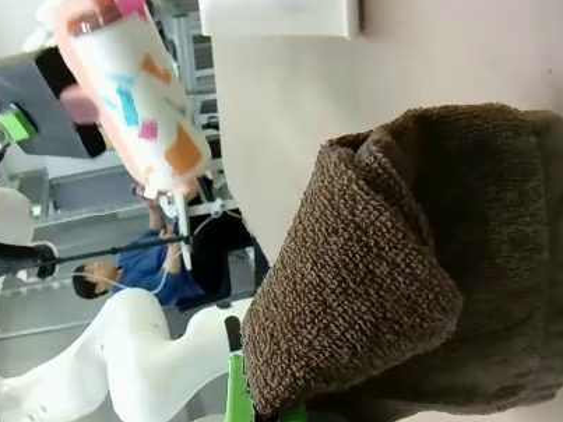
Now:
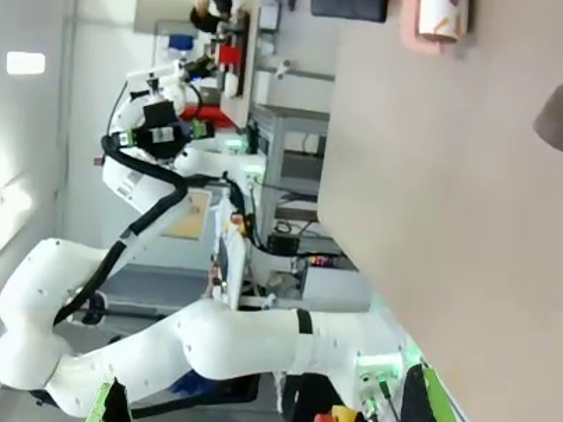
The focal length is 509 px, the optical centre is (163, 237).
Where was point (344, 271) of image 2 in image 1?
hidden
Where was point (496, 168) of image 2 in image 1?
hidden
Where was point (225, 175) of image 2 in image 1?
hidden
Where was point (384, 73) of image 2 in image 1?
[259, 45]
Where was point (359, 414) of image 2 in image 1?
hidden
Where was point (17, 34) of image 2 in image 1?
out of view
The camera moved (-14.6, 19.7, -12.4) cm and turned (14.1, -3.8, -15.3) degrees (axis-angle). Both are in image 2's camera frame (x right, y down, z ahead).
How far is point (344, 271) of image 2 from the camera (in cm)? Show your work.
Same point in image 1: hidden, so can't triangulate
Estimated depth ≈ 227.5 cm
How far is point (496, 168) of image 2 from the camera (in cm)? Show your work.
Same point in image 1: hidden, so can't triangulate
Estimated depth ≈ 39.1 cm
